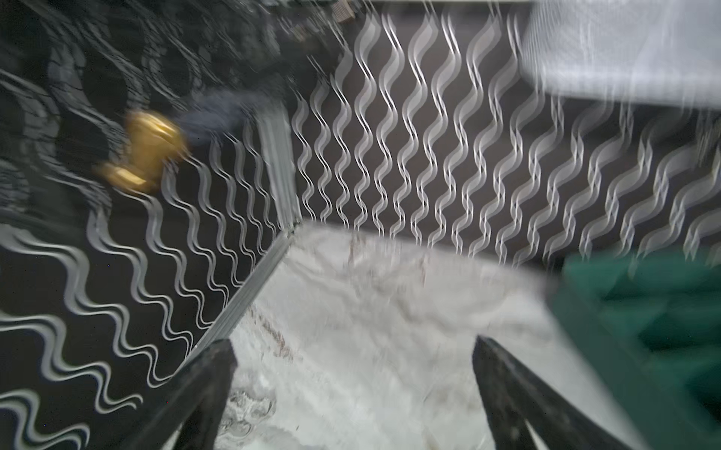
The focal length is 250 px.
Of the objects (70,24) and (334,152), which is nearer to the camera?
(70,24)

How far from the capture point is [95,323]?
0.849 ft

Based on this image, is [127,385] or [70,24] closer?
[70,24]

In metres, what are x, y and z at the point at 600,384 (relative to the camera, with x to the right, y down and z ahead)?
(0.316, 0.209, 0.325)

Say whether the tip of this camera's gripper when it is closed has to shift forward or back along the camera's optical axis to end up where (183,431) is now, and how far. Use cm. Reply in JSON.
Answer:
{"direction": "back", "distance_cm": 2.4}

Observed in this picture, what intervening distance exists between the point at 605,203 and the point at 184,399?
1.835 ft

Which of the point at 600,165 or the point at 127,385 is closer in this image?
the point at 127,385

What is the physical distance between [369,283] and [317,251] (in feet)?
0.389

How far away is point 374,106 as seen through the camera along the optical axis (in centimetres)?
43.3

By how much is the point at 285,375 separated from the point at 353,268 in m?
0.188

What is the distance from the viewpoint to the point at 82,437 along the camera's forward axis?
261 millimetres

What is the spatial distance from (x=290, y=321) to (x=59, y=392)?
22.8 cm

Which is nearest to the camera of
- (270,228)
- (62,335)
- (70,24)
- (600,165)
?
(70,24)

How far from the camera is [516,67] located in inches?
13.76

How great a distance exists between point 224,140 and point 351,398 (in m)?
0.379

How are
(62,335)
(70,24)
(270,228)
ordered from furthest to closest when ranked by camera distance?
(270,228), (62,335), (70,24)

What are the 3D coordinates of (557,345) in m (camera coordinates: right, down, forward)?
(0.287, 0.178, 0.358)

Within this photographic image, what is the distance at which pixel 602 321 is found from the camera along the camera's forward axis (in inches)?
12.37

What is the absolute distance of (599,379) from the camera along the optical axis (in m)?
0.328

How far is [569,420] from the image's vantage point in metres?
0.061

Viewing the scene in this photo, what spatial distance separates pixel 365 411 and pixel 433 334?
0.442ft

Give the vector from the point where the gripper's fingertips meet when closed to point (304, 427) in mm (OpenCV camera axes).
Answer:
(-55, 174, 186)

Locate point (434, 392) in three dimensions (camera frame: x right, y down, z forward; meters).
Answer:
(0.097, 0.206, 0.308)

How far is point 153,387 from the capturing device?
1.087 feet

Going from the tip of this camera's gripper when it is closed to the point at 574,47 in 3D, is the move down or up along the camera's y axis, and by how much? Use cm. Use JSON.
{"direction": "up", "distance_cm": 18.6}

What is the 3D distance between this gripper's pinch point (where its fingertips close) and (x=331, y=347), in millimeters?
282

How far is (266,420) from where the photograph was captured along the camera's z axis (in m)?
0.285
